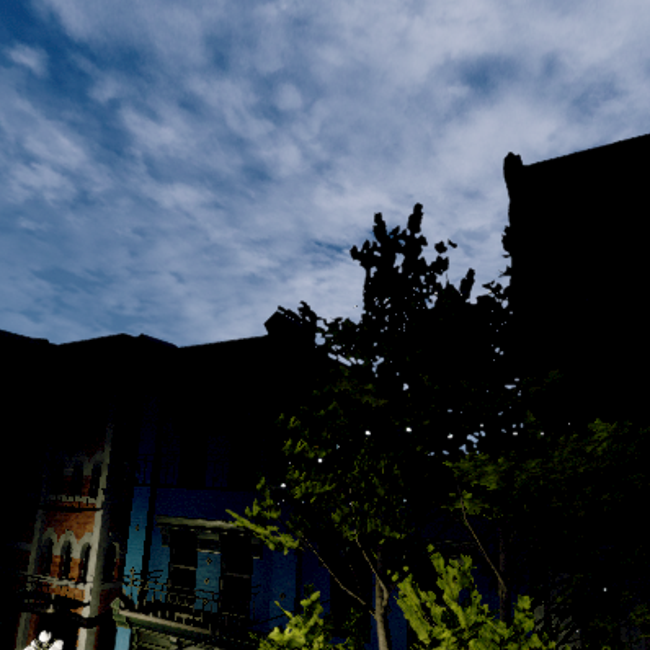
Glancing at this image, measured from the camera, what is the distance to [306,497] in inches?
220

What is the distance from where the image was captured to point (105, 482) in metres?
15.7

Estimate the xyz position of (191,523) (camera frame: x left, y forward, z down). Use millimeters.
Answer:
(3521, 13406, 5291)

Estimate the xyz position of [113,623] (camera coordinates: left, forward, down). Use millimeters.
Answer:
(6522, 15414, 9233)

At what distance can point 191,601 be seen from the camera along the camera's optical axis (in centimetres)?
1307

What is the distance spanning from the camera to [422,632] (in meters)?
6.74

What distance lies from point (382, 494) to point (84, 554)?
13333 mm

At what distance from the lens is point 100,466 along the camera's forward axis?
1650cm

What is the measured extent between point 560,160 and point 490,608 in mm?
9014

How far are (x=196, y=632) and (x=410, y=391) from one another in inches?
390

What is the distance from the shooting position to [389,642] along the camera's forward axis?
693cm

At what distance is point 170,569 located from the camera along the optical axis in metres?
13.7

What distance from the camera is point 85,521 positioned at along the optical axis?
1590 cm

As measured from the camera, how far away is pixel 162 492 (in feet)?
47.5

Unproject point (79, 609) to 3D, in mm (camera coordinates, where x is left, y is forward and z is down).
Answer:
(7371, 15015, 8592)

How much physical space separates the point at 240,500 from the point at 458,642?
8.42 metres
